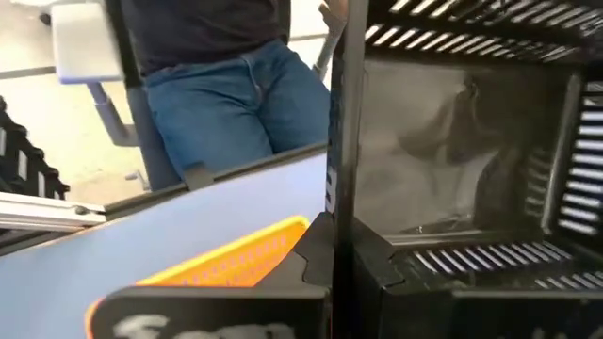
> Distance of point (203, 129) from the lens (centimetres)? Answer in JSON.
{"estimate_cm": 58.2}
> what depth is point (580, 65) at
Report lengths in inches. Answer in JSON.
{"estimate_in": 7.9}
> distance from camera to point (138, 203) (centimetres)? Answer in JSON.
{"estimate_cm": 32.0}
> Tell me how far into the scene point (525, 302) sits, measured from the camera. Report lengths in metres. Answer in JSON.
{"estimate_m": 0.034}
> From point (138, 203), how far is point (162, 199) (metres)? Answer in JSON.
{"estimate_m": 0.023}
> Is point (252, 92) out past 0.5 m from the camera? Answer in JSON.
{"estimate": true}
